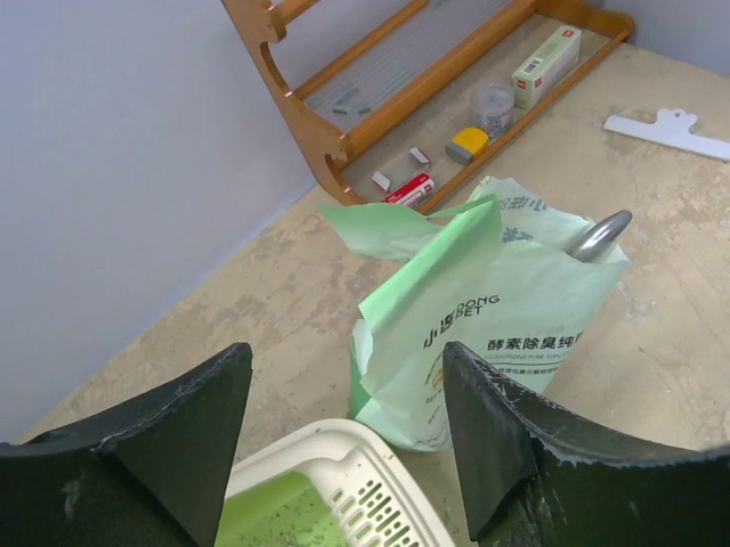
If I slice the image with a vertical cut through the gripper, which piece, right or left, would not contain the shiny metal scoop at (x=594, y=242)?
1: left 2: right
1
Measured horizontally, which side edge of the photo is a longer distance from the bag at (x=487, y=279): right or left?
1: right 2: left
2
